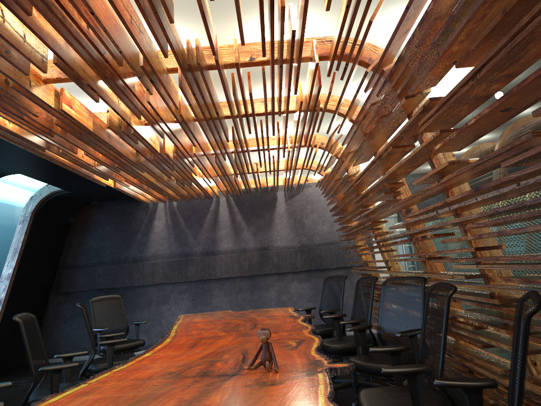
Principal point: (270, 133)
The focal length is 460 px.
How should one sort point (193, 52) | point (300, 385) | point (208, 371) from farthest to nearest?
point (193, 52), point (208, 371), point (300, 385)

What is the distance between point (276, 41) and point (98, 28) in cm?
153

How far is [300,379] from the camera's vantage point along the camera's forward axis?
2.55 metres

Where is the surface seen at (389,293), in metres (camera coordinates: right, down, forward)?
(1.16, 1.56, 4.50)

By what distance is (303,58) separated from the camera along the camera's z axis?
3.92m

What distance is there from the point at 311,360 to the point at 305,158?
3.98 metres

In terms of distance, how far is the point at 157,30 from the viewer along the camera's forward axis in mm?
3021

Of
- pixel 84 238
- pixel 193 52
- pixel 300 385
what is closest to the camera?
pixel 300 385

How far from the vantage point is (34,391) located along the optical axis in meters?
4.09

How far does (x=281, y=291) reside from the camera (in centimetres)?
937

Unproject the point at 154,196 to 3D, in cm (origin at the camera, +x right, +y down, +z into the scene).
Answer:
(-226, 122, 898)

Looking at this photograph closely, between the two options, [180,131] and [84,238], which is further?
[84,238]

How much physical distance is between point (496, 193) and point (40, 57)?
3080 millimetres

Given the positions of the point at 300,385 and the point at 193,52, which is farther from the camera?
the point at 193,52

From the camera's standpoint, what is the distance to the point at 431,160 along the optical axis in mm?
3661

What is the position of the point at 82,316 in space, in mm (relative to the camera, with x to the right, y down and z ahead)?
(-3770, 3670, 9275)

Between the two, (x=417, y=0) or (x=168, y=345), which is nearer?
(x=417, y=0)

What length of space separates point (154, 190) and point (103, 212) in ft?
7.59

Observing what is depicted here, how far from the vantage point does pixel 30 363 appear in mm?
3753

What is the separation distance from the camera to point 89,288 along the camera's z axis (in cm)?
940

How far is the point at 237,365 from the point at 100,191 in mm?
6234

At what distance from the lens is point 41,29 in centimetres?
288

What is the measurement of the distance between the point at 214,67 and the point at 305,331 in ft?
8.46
